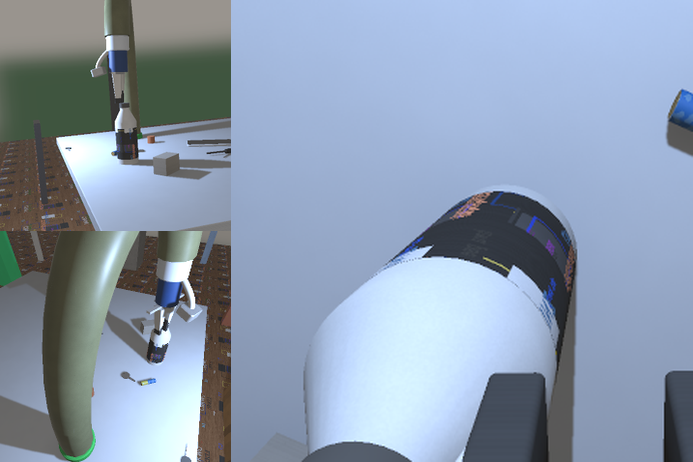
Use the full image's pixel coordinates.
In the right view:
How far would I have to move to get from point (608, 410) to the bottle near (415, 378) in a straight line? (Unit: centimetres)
18.3 centimetres
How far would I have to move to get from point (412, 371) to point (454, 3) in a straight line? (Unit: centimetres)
17.3 centimetres
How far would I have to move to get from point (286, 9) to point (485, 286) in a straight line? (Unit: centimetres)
17.5 centimetres
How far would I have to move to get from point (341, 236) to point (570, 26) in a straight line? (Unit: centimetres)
14.0 centimetres
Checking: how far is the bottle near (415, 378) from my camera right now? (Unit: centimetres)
13.2 centimetres
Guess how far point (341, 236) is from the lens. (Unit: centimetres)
29.3 centimetres
